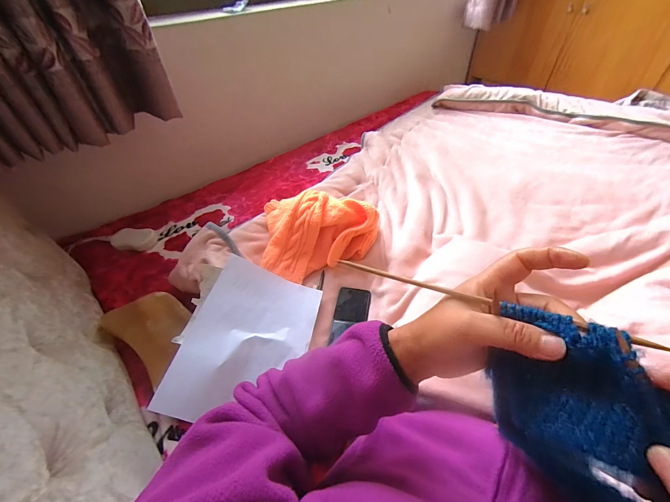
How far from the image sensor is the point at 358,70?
4.591 feet

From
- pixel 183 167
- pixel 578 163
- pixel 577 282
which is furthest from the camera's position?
pixel 183 167

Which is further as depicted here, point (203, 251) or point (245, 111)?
point (245, 111)

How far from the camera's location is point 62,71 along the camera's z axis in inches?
23.12

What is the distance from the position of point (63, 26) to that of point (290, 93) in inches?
32.86

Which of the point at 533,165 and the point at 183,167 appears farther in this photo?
the point at 183,167

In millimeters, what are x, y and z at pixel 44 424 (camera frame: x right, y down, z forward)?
(-317, 190, 328)

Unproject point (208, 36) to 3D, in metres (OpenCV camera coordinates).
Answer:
(-0.376, -0.638, 0.892)

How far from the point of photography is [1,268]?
1.482 ft

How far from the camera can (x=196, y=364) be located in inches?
18.67

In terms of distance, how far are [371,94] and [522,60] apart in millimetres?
785

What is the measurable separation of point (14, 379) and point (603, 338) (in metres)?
0.537

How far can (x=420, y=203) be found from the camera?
82.8 cm

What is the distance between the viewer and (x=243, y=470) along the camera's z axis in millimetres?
217

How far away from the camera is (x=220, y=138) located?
1.156 m

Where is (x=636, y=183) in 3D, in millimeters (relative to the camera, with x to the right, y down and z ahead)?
(889, -200, 885)

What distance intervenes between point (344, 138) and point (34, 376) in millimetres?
1134

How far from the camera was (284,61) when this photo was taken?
46.89 inches

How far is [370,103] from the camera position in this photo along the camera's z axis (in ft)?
5.063

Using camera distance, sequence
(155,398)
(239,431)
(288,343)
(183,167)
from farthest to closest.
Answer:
(183,167) → (288,343) → (155,398) → (239,431)

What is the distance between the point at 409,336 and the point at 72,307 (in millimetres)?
653

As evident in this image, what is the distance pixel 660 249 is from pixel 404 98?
123.2 cm

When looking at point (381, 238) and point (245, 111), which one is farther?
point (245, 111)
